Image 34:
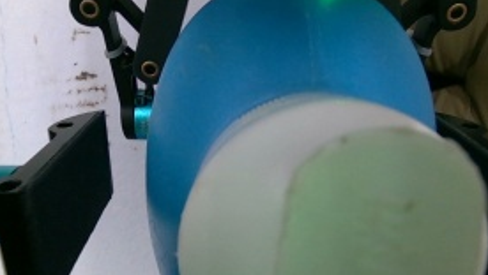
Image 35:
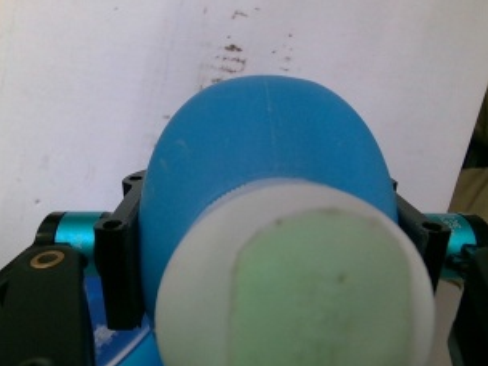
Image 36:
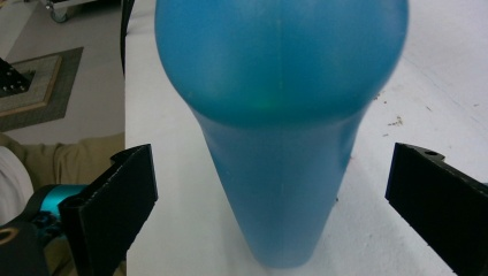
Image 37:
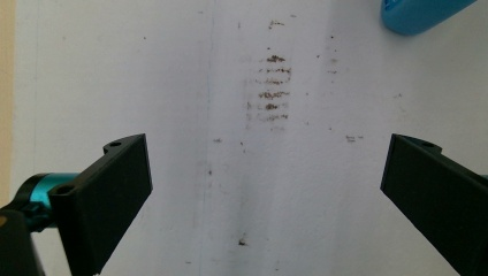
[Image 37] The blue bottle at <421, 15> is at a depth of 0.19 m.
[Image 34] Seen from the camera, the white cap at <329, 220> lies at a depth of 0.04 m.
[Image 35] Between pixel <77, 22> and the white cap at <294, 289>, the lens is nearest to the white cap at <294, 289>.
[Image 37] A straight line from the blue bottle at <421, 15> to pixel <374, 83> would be 0.06 m long.
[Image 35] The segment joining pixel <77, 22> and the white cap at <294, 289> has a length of 0.39 m.
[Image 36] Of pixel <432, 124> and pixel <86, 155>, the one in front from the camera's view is pixel <432, 124>.
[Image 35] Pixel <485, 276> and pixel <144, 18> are 0.36 m apart.
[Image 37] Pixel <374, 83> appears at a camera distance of 0.23 m.
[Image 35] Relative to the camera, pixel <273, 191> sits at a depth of 0.06 m.
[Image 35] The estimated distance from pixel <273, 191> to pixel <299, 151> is 0.02 m.
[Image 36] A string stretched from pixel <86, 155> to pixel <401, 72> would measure 0.43 m.
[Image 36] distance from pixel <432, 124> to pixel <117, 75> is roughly 1.44 m
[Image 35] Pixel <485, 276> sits 0.07 m from the camera.
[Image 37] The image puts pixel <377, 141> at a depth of 0.23 m.
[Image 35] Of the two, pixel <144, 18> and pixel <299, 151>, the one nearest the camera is pixel <299, 151>.
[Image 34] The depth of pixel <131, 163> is 0.30 m.
